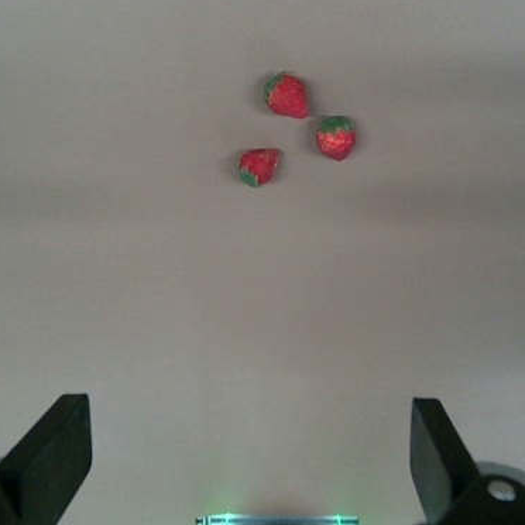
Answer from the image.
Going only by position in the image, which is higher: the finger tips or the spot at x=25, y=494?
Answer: the finger tips
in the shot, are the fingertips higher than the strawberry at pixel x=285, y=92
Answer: nope
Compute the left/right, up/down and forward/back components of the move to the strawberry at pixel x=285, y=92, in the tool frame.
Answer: 0.9 cm right; 12.0 cm up; 27.2 cm forward
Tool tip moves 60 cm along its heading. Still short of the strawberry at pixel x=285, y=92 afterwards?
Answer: nope
